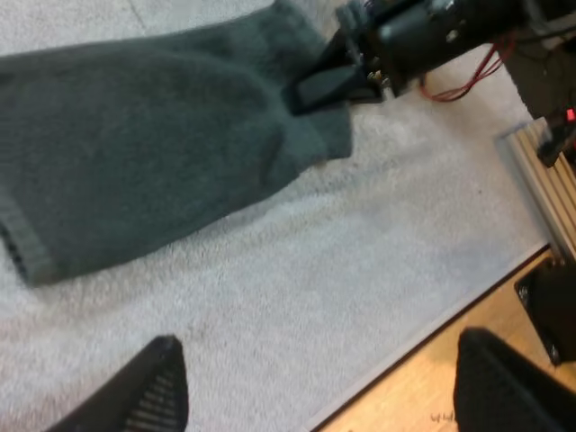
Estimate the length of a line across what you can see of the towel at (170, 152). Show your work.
Real size ≈ 15.0 cm
Edges: (147, 38), (187, 234)
Size in pixels = √((187 − 147)² + (234 − 38)²) = 200 px
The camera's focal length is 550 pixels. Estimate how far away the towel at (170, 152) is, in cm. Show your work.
Distance = focal length × real size ÷ size in pixels = 550 × 15.0 ÷ 200 = 41.2 cm
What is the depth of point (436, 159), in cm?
53.2
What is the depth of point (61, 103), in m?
0.356
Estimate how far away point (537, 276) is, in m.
0.546
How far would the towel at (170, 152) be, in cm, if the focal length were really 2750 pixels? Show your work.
Distance = focal length × real size ÷ size in pixels = 2750 × 15.0 ÷ 200 = 206.2 cm
